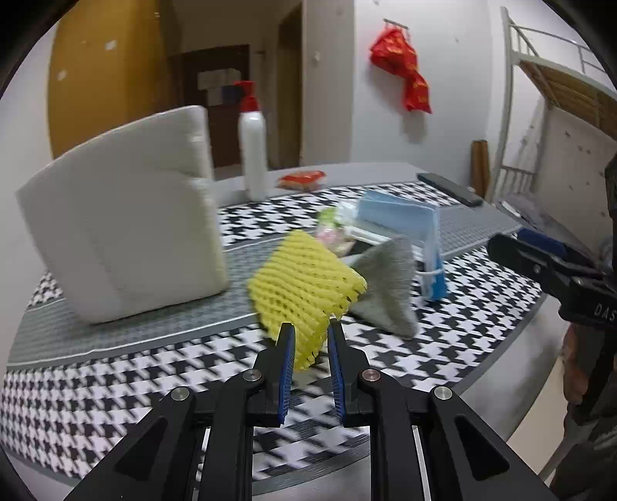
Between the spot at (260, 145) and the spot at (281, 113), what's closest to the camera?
The spot at (260, 145).
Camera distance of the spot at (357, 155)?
I'd estimate 1337 millimetres.
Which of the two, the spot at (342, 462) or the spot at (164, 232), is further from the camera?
That would be the spot at (164, 232).
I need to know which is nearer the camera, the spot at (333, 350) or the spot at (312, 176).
The spot at (333, 350) is nearer.
